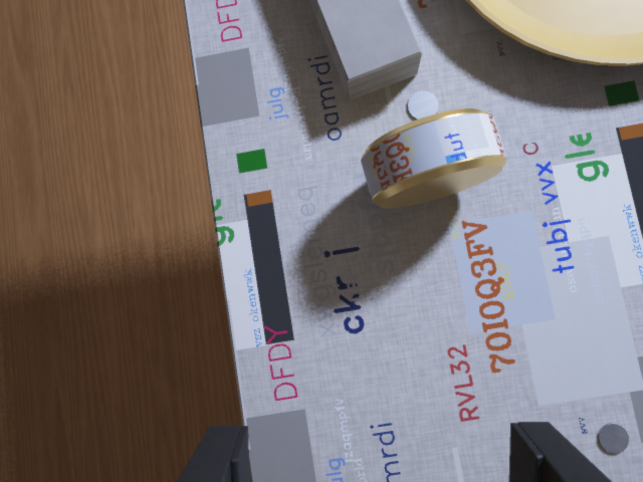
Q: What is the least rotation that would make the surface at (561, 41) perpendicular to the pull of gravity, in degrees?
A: 23°
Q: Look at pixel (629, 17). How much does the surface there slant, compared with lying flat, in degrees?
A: 0°
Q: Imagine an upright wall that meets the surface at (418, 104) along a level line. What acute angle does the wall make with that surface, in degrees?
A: 90°
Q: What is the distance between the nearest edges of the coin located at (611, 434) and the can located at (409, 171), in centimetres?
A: 18 cm
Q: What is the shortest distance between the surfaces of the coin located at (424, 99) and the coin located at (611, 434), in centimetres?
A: 23 cm
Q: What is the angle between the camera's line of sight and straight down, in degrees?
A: 8°
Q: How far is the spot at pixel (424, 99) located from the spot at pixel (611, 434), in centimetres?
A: 25 cm
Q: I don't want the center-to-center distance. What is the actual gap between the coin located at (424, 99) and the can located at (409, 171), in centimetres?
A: 2 cm
